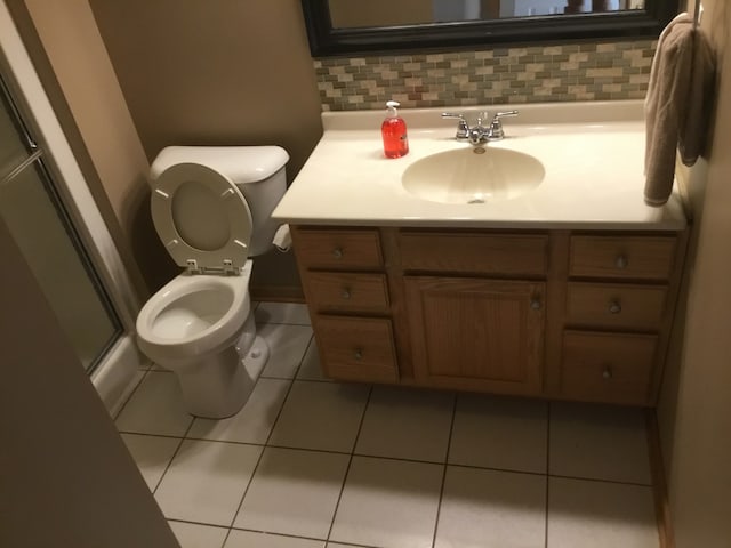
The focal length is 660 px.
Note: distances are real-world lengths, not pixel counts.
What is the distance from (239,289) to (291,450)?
525 millimetres

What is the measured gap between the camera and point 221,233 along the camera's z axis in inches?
83.7

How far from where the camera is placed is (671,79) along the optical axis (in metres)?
1.23

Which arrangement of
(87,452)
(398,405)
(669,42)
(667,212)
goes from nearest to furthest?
(87,452)
(669,42)
(667,212)
(398,405)

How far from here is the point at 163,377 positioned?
2359 millimetres

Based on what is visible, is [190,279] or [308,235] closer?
[308,235]

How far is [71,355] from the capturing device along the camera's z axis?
82 centimetres

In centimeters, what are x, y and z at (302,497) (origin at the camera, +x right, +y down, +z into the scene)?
(-18, 63, 187)

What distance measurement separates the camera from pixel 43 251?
202 cm

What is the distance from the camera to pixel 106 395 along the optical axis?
7.36 feet

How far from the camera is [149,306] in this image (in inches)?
81.5

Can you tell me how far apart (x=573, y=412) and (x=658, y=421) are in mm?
245

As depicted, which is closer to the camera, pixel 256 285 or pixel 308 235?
pixel 308 235

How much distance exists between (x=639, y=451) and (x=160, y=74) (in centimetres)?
184

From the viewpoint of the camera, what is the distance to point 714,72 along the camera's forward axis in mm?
1245

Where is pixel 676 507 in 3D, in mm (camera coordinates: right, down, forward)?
(726, 544, 1535)

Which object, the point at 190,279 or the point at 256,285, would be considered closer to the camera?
the point at 190,279

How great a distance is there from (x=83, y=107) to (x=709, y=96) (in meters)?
1.71

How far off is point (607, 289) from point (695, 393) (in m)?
0.32

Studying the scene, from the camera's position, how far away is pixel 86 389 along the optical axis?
848 mm

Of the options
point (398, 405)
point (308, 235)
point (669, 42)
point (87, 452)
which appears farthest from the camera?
point (398, 405)

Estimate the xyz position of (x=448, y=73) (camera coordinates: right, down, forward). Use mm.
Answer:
(240, -580, 1906)

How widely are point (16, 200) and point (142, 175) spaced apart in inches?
19.0
